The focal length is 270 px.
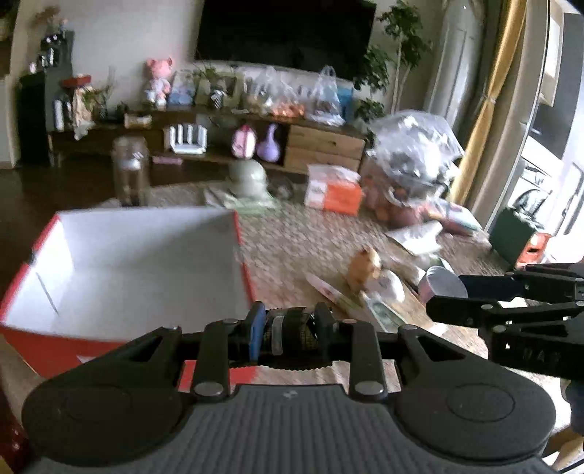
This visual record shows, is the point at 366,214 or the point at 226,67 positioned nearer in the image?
the point at 366,214

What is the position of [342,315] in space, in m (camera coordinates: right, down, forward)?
(0.078, 0.107, 0.392)

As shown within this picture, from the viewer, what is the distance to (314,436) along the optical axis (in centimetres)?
4.5

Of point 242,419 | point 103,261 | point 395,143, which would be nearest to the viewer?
point 242,419

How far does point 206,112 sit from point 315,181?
1.370 metres

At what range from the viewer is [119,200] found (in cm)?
41.8

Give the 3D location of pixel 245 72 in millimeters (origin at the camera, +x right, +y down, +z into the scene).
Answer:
(-315, -1226, 1671)

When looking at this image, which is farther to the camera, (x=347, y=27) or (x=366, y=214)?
(x=347, y=27)

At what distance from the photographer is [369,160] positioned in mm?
646

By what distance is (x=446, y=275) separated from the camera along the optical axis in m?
0.179

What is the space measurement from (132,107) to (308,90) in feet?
4.408

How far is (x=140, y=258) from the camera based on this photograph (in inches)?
14.81

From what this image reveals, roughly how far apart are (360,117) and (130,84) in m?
1.812

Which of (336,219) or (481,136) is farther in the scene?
(481,136)

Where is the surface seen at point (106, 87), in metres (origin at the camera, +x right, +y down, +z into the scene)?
(-1.523, -1.295, 1.617)

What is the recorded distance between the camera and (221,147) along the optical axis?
1900mm

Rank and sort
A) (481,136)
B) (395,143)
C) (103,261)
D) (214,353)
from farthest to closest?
(481,136) → (395,143) → (103,261) → (214,353)

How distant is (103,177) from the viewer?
164.2cm

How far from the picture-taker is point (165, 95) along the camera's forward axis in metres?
1.694

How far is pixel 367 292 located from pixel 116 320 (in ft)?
1.177

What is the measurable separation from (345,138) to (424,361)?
178.7cm

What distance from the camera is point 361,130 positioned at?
1820 mm

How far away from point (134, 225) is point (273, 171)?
161.7cm
